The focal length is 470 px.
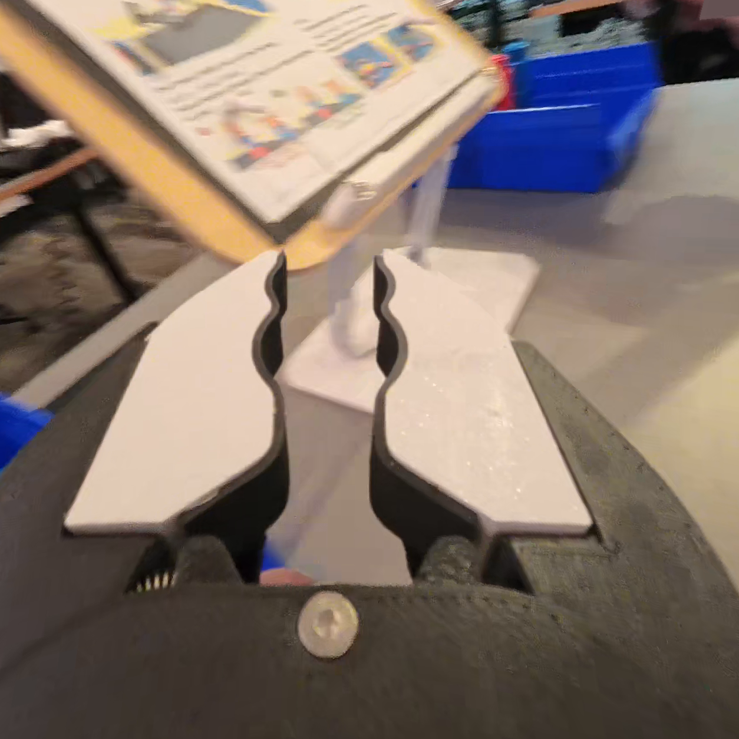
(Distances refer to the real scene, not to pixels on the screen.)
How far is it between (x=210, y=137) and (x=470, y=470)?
0.241m

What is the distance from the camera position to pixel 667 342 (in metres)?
0.359

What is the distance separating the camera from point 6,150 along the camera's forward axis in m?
1.376

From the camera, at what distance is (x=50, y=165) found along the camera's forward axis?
137.5 cm

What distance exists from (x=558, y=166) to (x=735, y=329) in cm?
26.2

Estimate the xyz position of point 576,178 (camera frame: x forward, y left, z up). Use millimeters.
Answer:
(523, -229, 216)

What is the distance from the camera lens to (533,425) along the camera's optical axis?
0.081 meters

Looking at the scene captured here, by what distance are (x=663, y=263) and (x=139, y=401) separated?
0.456 metres

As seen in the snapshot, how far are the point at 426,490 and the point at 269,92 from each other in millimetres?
282

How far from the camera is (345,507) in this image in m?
0.324

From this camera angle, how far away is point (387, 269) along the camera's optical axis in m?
0.114

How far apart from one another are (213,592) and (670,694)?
0.149ft

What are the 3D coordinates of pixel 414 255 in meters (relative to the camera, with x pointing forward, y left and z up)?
(0.475, -0.044, 0.119)

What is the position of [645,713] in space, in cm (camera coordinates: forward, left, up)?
(5.1, -2.5, -3.0)

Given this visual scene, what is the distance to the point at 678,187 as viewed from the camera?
1.628 ft

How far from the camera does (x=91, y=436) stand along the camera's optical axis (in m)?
0.073

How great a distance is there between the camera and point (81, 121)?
21.0 cm
